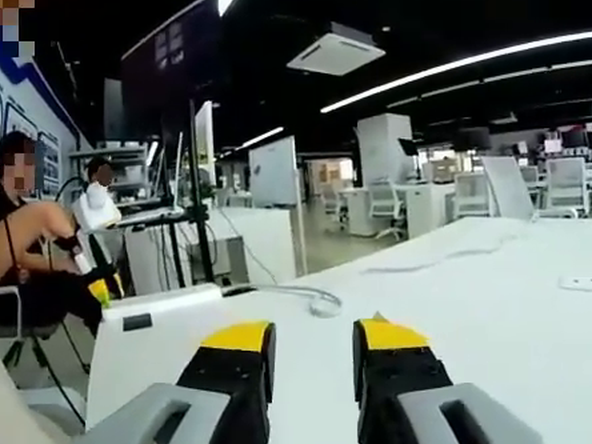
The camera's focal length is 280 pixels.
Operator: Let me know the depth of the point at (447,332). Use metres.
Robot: Around 0.28 m
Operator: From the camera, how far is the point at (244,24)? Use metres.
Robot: Around 2.48 m
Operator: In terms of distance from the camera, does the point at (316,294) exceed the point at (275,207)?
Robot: Nope
